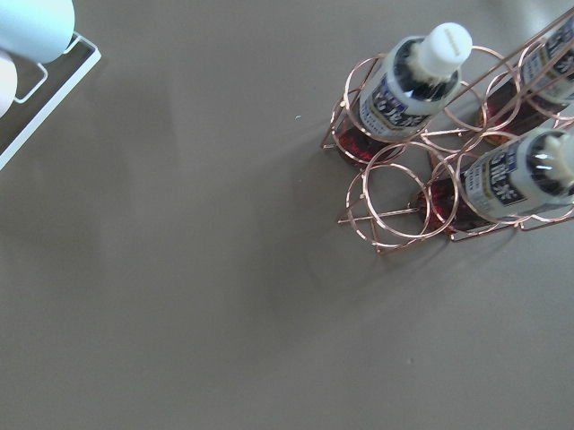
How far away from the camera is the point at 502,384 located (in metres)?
0.438

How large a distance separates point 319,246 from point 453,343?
0.174 meters

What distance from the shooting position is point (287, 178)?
459mm

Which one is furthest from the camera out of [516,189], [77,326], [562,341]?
[562,341]

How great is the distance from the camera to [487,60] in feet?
1.692

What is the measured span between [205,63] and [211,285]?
0.824ft

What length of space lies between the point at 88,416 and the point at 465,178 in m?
0.422

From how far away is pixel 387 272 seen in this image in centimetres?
45.0

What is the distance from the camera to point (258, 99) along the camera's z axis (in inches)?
18.66

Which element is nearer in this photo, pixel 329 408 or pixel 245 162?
pixel 329 408

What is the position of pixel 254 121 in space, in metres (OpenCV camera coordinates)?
(-0.037, -0.108, 0.468)

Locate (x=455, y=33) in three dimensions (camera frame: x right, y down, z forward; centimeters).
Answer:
(11.5, -12.7, 28.6)

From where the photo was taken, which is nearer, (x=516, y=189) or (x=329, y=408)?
(x=516, y=189)

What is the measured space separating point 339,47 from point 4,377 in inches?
19.50

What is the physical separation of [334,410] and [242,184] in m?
0.251

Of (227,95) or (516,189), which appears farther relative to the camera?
(227,95)

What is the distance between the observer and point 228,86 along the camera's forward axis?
473 millimetres

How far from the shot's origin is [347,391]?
42.1cm

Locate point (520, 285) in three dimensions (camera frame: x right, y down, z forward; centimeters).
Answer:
(25.9, 7.5, 46.2)

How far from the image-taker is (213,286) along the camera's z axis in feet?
1.405

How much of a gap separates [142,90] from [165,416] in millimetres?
341

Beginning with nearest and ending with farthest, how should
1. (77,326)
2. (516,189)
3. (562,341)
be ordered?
(516,189) < (77,326) < (562,341)

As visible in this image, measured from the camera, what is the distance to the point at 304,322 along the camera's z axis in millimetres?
430
